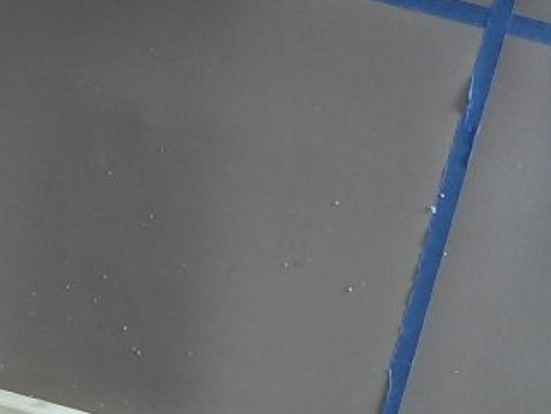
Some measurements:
Give me the depth of the point at column 314, row 330. I need it in m. No need to be exact. Tell me briefly. -> 0.40 m or so.
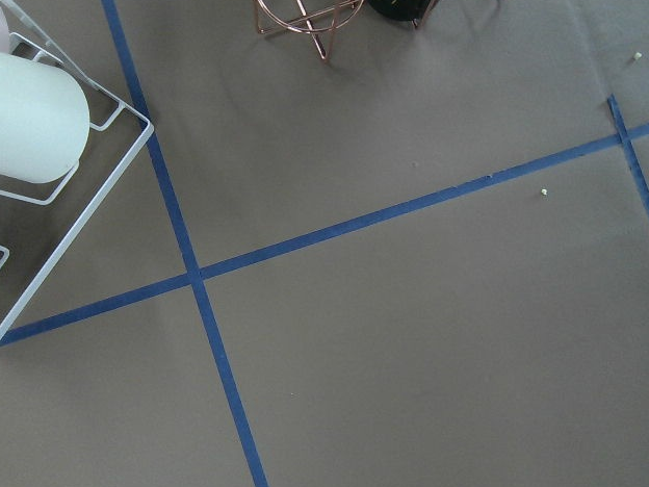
Give me the depth of the point at column 359, row 134. I need it in m. No need to be exact. Tell me briefly. -> 0.42 m or so.
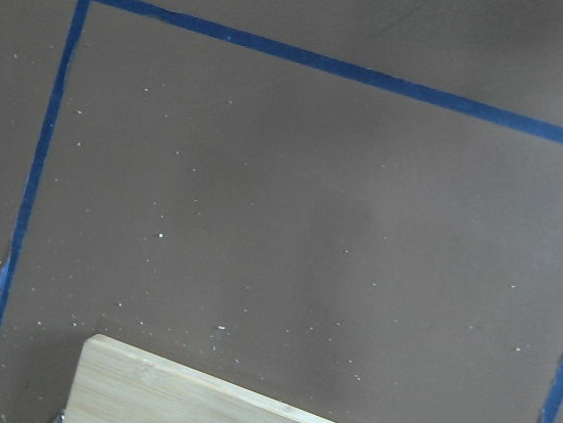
Give me the depth of the point at column 277, row 318. I need it in m. No need to be exact. Tell me briefly. -> 0.34 m or so.
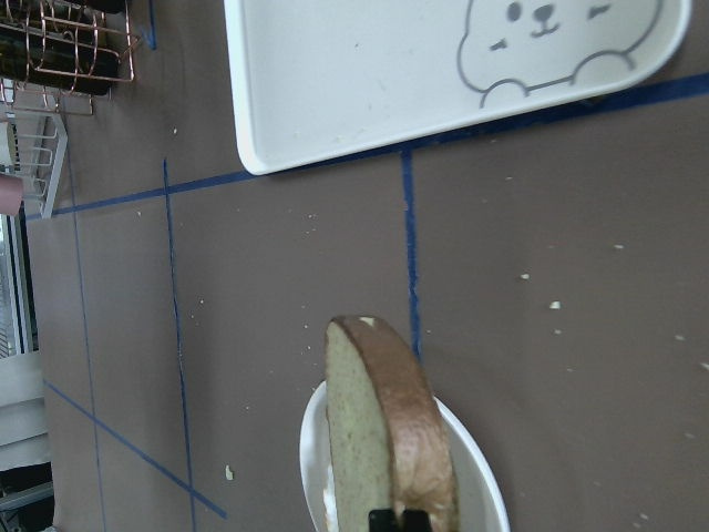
Give me the depth of the point at column 626, row 299. I need it in m. No need to be exact. Tell me briefly. -> 0.27 m or so.
